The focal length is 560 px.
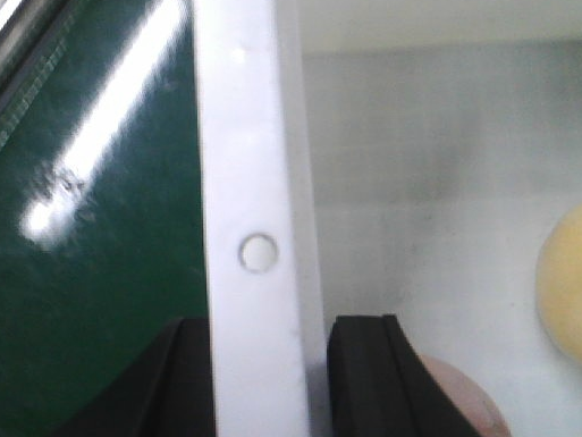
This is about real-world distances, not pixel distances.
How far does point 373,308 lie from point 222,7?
0.790 feet

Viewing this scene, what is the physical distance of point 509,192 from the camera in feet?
1.047

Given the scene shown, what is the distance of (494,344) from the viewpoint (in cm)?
30.7

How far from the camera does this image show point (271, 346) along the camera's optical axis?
0.280 feet

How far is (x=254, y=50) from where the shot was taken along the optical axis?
94 millimetres

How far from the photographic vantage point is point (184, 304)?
334 millimetres

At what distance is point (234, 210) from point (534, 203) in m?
0.266

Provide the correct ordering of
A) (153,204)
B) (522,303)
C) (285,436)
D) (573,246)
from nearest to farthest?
(285,436) < (573,246) < (522,303) < (153,204)

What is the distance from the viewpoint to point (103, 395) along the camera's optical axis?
83 millimetres

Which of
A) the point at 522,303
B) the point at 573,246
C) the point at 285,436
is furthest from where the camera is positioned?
the point at 522,303

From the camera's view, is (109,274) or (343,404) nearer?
(343,404)

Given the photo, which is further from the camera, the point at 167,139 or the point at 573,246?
the point at 167,139

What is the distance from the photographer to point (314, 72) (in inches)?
12.57

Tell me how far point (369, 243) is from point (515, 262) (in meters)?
0.078

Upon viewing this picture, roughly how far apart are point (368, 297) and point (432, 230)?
0.055 m

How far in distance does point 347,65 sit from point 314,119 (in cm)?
4.2

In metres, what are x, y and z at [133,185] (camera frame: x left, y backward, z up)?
(0.099, -0.349, 0.021)

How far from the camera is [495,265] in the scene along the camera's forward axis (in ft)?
1.013

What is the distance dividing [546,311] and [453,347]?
0.173ft

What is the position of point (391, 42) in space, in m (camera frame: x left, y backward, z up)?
(-0.060, -0.335, 0.105)

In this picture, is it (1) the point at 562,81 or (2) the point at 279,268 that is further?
(1) the point at 562,81

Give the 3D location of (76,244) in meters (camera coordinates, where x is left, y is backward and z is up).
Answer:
(0.132, -0.342, -0.016)

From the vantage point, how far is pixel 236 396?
0.083m
